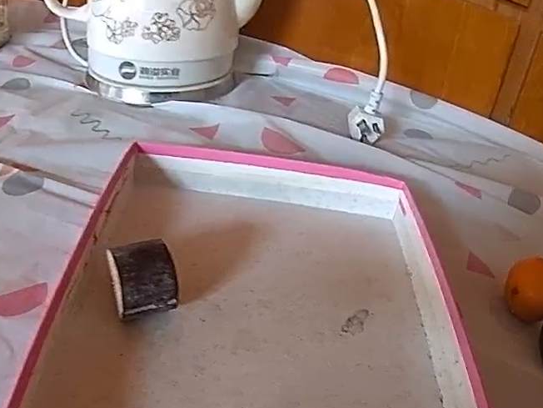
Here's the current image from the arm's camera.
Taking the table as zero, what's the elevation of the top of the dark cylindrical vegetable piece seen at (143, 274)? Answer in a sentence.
Its top is 3.8 cm up.

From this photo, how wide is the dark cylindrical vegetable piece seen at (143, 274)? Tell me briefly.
Something like 2.9 cm.

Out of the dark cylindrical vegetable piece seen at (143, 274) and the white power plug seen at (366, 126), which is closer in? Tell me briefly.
Looks like the dark cylindrical vegetable piece.

